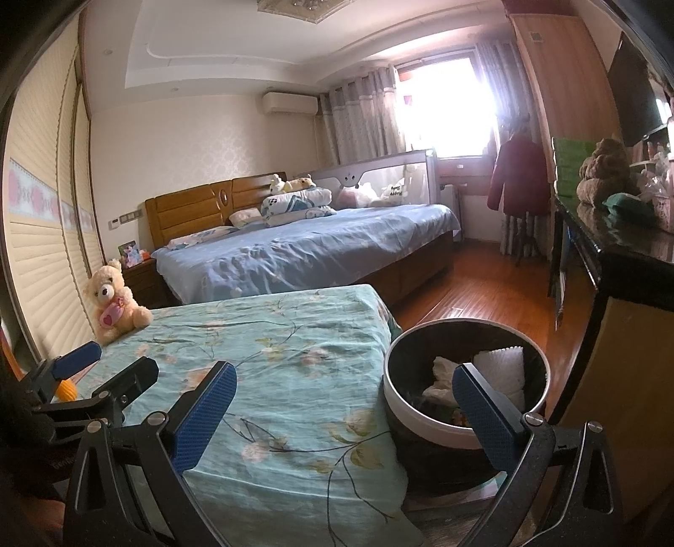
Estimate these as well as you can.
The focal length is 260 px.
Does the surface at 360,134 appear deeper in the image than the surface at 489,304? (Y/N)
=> Y.
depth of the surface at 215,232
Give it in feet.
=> That's 7.2 feet.
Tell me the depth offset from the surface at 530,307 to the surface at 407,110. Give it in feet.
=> The surface at 407,110 is farther by 4.0 feet.
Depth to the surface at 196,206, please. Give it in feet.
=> It's about 7.5 feet away.
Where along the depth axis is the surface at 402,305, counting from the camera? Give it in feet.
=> Maybe 5.0 feet.
